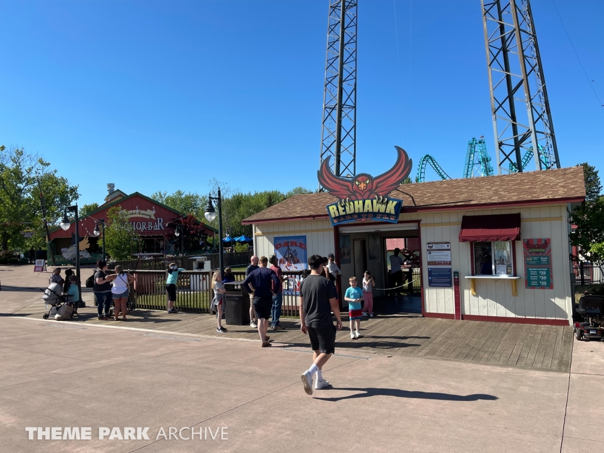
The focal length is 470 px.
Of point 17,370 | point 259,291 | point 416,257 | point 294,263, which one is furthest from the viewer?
point 416,257

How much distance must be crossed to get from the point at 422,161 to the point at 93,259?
45.4 meters

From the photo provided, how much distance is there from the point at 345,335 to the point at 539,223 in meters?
5.01

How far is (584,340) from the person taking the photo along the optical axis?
8.77 metres

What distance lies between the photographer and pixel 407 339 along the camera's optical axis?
9438 mm

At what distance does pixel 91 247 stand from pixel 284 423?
137 ft

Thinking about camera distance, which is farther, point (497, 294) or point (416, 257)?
point (416, 257)

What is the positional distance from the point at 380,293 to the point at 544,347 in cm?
890

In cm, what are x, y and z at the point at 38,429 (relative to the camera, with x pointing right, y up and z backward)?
(-275, -211, -488)

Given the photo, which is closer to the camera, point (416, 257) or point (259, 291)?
point (259, 291)

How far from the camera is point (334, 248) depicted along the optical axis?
1327 centimetres

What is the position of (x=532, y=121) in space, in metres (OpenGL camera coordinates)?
(10.11, 4.59, -20.55)

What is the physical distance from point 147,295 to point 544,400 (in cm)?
1250

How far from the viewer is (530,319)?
34.5 feet

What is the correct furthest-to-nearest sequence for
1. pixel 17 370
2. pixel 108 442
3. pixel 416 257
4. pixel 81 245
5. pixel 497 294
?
1. pixel 81 245
2. pixel 416 257
3. pixel 497 294
4. pixel 17 370
5. pixel 108 442

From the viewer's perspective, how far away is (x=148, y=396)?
19.8 feet

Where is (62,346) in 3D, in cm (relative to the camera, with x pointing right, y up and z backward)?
(-487, -244, -955)

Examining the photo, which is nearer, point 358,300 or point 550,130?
point 358,300

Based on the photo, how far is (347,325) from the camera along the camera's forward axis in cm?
1128

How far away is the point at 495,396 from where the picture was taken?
578cm

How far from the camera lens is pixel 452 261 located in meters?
11.5

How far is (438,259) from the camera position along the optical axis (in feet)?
38.3

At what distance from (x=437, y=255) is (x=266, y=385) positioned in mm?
6715
